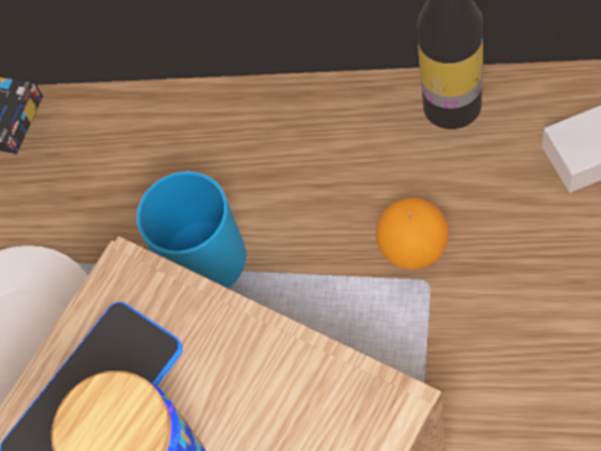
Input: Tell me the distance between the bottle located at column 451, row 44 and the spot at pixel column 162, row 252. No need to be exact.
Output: 33cm
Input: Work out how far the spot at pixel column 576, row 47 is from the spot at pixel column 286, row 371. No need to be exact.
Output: 138cm
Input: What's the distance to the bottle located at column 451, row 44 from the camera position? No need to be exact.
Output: 103cm
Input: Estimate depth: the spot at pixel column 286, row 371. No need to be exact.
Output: 85cm
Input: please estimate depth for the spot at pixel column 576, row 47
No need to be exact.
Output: 206cm
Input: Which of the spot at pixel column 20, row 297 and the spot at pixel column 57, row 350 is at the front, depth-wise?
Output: the spot at pixel column 57, row 350
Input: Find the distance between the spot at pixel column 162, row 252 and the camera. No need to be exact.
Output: 102cm
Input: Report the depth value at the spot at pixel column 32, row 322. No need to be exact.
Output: 111cm
